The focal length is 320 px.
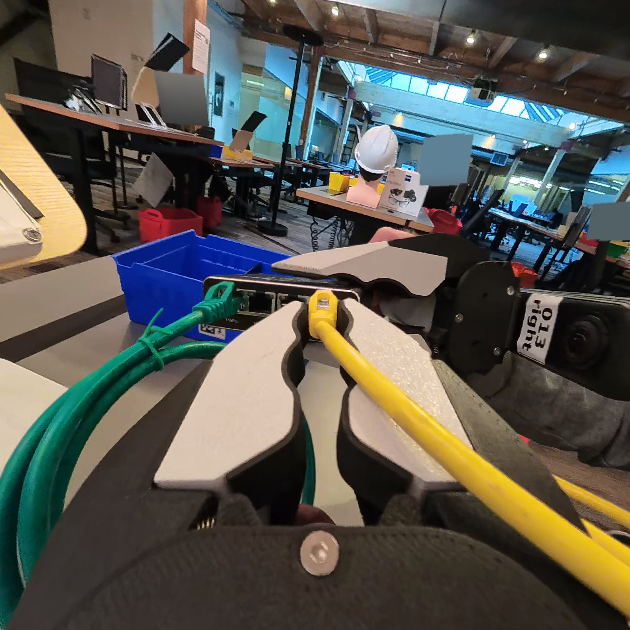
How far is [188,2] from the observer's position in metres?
3.67

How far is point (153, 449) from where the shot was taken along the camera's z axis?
0.07 m

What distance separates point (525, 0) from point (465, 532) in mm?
4674

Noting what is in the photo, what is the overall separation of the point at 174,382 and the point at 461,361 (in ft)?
1.10

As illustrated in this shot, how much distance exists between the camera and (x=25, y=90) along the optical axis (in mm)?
2365

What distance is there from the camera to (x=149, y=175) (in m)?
3.33

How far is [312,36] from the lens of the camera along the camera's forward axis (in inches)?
125.19

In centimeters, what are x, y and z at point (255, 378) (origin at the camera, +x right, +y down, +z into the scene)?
(-1.6, 1.8, 8.6)

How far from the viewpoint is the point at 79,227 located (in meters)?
0.32

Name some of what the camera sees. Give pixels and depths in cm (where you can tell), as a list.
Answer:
- blue bin (171, 275): 43.1 cm
- black switch (258, 279): 16.4 cm
- green cord (64, 424)
- yellow cord (457, 445)

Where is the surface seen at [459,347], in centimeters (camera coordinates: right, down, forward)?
(9.1, 2.2, 19.8)

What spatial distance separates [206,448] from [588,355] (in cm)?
17.4

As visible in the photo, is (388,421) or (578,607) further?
(388,421)

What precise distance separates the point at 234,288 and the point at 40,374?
347 millimetres

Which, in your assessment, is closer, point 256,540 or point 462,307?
point 256,540

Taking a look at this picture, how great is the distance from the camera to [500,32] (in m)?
3.28

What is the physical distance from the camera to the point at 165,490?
6.0cm
